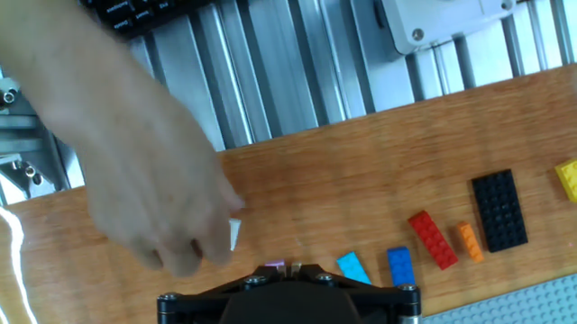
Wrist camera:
Operator: Is point (398,182) farther from the camera than point (219,307), or is it the other way around?
Robot: Point (398,182)
Operator: Along the viewing direction, how far away is point (84,306)? A rough figure will do. Spell it out.
Robot: Thirty-five centimetres
Operator: How far from the camera would you say the black block at (499,210) is? A rough figure will do. Spell it out.
Robot: Thirty-three centimetres
Operator: How distant is the black block at (499,210) from point (378,47)? A rough figure will do. Spell it out.
Robot: Sixteen centimetres
Operator: 20 centimetres — is point (378,47) closer than that to the camera? True or false?
Robot: False
Operator: Is point (556,163) less than 60 centimetres out from the lens? True or false?
Robot: True
Operator: Between point (397,156) and point (398,182), what's the distance? A rough figure will do. Spell it out.
Robot: Two centimetres
